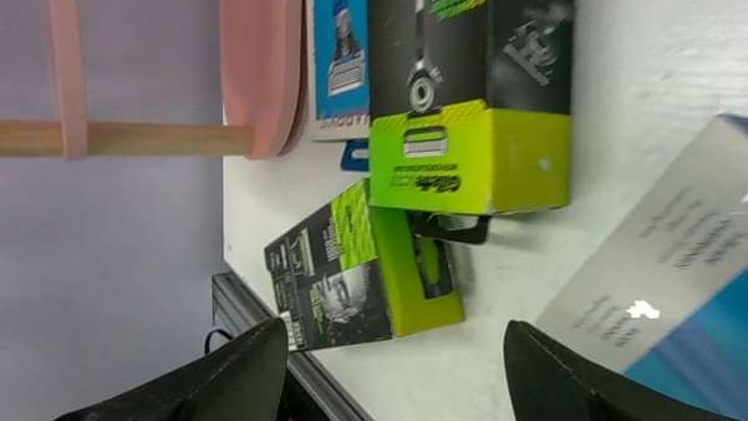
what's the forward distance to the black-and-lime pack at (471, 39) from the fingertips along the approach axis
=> 5.0 inches
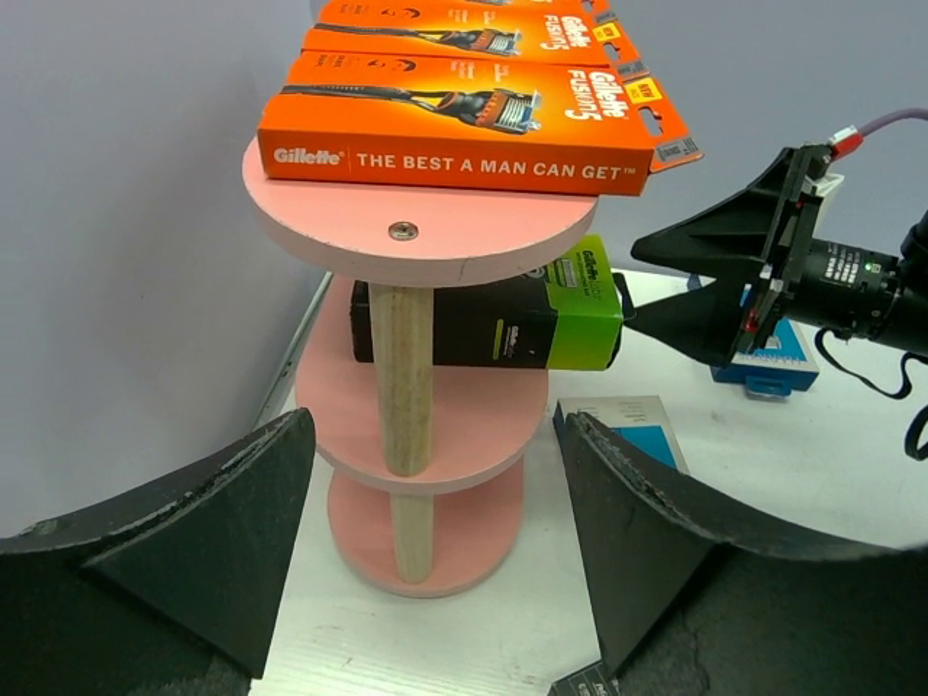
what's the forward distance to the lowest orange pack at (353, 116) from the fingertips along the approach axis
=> 6.3 inches
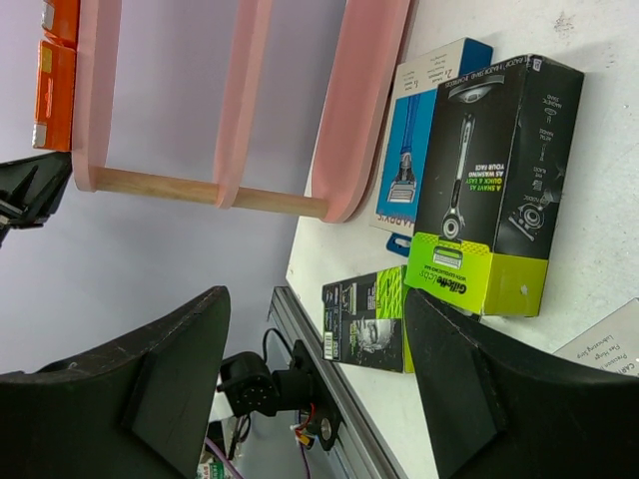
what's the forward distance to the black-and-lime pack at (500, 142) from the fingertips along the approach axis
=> 5.8 inches
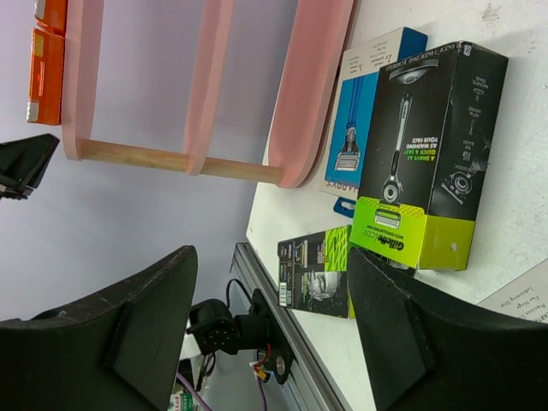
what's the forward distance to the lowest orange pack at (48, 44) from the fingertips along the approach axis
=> 11.2 inches
